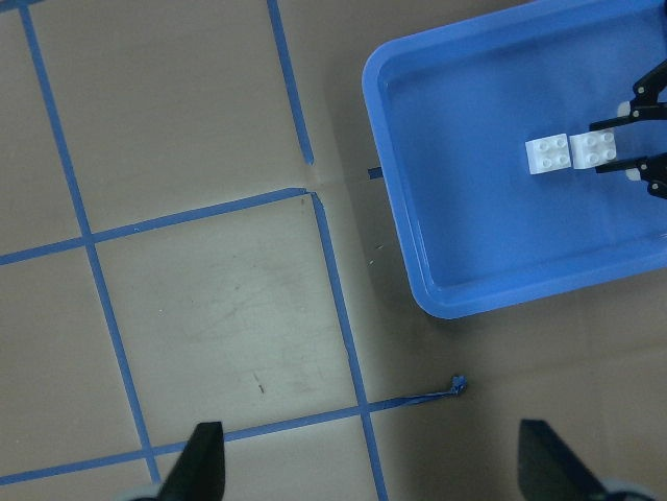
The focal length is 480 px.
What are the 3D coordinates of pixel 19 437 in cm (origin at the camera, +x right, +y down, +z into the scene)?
(-35.2, 20.8, 52.9)

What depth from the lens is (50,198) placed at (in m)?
0.50

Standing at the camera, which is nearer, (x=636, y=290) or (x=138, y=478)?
(x=636, y=290)

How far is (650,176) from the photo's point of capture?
0.41 meters

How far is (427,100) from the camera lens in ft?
1.55

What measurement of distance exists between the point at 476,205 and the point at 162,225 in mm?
321

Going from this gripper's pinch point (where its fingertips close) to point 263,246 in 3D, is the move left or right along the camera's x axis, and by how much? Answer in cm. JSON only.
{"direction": "left", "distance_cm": 8.9}

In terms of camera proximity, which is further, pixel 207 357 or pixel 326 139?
pixel 207 357

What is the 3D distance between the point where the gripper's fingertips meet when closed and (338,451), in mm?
394

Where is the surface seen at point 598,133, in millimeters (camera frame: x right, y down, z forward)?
(243, -108, 448)

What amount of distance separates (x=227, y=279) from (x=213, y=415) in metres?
0.15

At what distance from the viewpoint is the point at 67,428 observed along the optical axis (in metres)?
0.53

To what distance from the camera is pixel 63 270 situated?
505mm

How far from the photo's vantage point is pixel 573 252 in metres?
0.49

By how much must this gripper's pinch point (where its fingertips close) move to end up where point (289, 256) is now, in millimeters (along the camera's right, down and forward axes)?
(-62, -52, 336)

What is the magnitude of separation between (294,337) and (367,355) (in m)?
0.08

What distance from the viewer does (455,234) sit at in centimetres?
48.8

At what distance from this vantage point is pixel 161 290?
1.656 feet

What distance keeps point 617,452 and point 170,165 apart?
1.829ft

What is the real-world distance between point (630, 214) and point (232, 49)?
1.399 feet

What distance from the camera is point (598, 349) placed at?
19.64 inches

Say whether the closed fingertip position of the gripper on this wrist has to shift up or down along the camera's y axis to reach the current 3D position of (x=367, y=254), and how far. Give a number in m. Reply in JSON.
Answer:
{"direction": "up", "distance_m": 0.054}

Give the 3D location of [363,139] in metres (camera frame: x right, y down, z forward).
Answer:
(0.025, -0.110, 0.480)

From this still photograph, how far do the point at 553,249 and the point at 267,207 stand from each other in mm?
293

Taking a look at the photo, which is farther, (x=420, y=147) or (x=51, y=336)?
(x=51, y=336)
